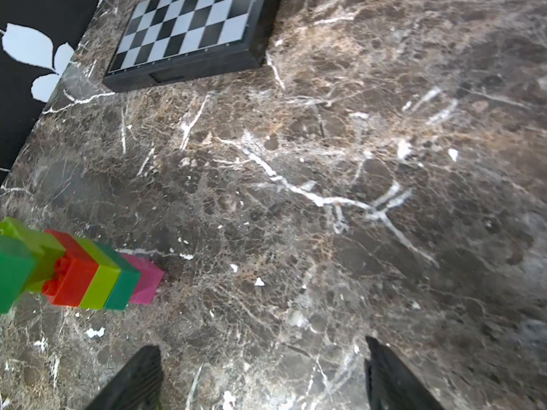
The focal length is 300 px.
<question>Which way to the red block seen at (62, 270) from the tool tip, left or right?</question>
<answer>Left.</answer>
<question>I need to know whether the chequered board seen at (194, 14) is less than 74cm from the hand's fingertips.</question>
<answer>Yes.</answer>
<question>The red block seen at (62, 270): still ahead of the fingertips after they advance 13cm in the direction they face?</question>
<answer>No.</answer>
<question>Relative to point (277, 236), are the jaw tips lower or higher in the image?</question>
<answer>Lower.</answer>
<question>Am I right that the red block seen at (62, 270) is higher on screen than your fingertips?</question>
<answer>Yes.</answer>
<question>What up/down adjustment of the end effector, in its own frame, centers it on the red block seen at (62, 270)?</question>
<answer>Down by 5.3cm.</answer>
